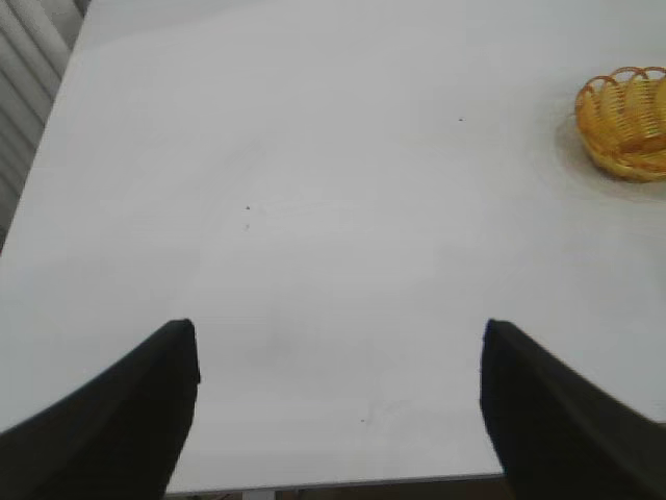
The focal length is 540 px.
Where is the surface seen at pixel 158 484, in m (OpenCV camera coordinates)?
(-0.034, 0.047, 0.102)

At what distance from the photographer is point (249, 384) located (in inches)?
14.98

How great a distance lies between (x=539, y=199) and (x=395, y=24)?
10.88 inches

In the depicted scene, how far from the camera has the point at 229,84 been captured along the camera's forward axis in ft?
1.836

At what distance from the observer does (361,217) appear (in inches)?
18.11

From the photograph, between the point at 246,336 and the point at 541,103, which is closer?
the point at 246,336

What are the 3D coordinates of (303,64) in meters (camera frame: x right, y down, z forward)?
(-0.039, -0.184, 0.576)

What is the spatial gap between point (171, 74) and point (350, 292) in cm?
32.1

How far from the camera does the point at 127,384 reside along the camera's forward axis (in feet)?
0.297

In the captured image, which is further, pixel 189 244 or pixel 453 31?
pixel 453 31

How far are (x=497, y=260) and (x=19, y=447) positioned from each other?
1.301ft

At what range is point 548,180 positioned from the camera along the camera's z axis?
47.6cm

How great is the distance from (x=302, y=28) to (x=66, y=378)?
0.433 m

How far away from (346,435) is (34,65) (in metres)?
0.614

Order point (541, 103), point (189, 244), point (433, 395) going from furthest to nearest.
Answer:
point (541, 103) > point (189, 244) > point (433, 395)

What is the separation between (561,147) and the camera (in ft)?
1.635

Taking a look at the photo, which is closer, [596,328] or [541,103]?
[596,328]

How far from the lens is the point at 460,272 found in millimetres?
426

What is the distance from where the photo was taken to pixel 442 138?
510 millimetres

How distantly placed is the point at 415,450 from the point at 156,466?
0.927 feet

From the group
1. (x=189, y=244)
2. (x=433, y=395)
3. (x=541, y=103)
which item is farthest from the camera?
(x=541, y=103)

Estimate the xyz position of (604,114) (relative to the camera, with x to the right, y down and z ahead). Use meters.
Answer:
(0.227, -0.105, 0.464)

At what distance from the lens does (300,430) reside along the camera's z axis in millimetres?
362
